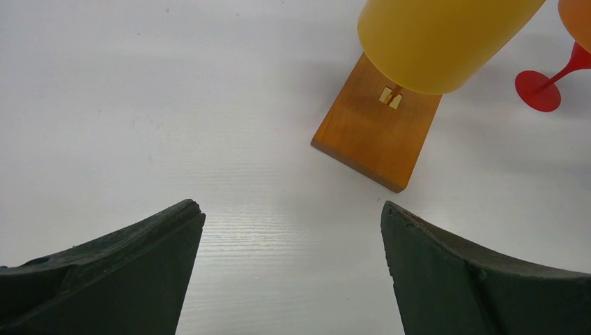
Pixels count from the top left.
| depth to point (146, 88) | 359mm. |
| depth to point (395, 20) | 159mm. |
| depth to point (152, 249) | 100mm. |
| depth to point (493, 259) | 78mm. |
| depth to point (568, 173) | 412mm. |
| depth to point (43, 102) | 334mm. |
